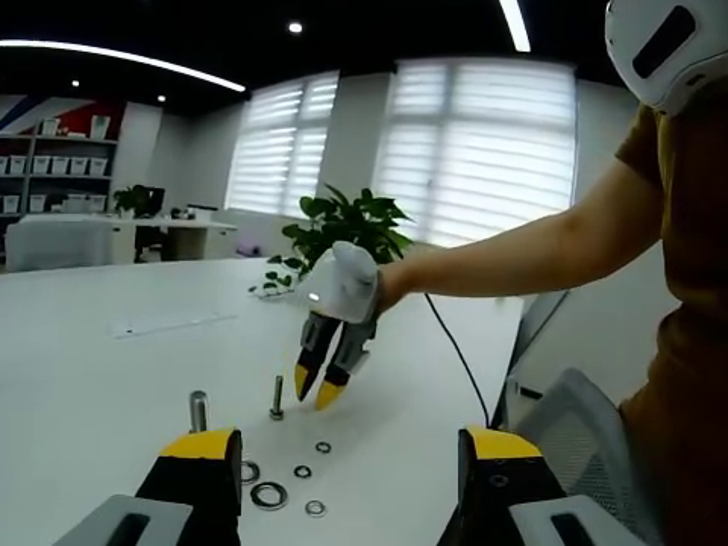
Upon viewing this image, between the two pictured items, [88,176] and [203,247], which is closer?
[203,247]

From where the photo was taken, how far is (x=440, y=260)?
0.369m

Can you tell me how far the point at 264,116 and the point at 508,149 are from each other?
2.939m

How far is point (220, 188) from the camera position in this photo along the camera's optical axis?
12.997 feet

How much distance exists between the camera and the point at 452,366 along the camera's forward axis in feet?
2.169

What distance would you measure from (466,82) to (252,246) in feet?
9.417

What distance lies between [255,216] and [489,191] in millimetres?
2589

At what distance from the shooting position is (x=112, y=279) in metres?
0.723

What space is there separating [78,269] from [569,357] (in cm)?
266.8

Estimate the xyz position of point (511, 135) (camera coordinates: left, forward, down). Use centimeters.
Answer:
(-114.9, 213.6, -106.2)

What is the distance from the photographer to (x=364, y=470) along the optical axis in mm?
306

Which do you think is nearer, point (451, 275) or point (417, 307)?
point (451, 275)

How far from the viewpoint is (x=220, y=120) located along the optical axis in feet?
13.062

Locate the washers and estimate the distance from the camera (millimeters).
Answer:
(272, 495), 241 millimeters

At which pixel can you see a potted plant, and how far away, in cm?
(348, 232), 100.0 cm

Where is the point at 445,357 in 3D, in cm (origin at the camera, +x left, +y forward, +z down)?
(-18.8, 70.3, 19.0)

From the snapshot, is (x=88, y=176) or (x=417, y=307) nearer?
(x=417, y=307)

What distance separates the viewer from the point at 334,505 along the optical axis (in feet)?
0.809

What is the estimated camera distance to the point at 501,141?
2.184m
